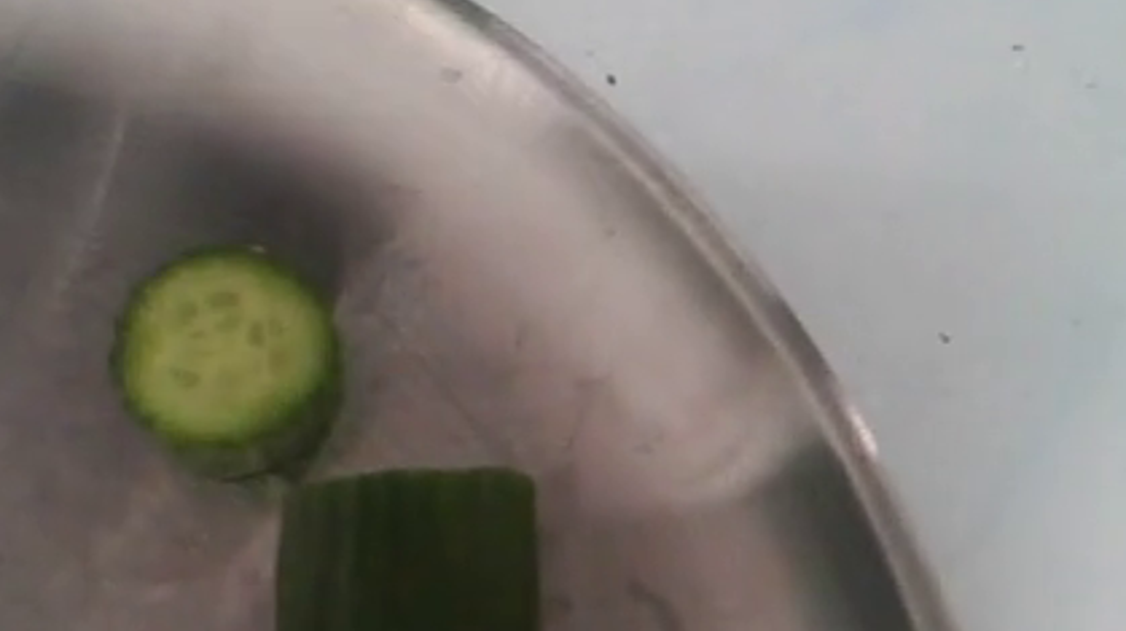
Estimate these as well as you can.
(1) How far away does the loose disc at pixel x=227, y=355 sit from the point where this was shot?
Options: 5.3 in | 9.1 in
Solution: 5.3 in
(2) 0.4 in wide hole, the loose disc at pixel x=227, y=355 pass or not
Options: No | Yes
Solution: No
